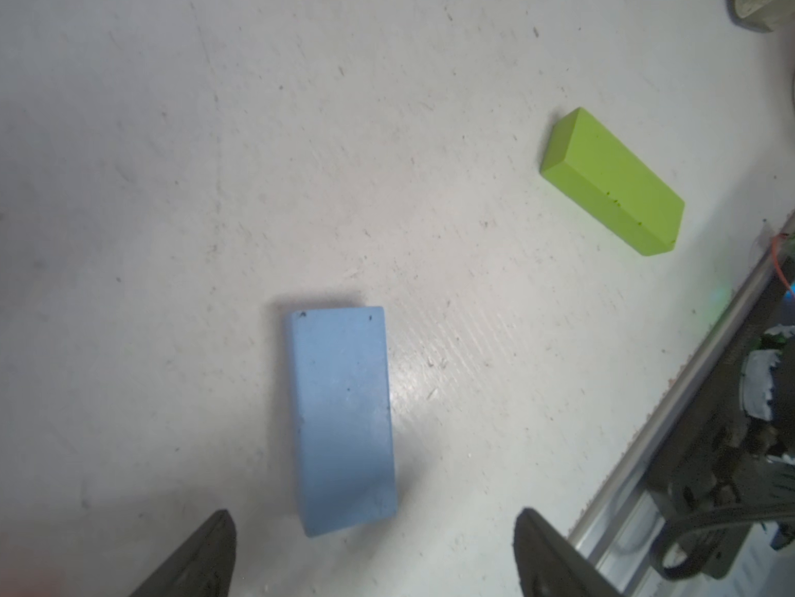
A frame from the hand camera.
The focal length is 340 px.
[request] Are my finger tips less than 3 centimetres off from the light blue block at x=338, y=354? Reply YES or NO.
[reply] NO
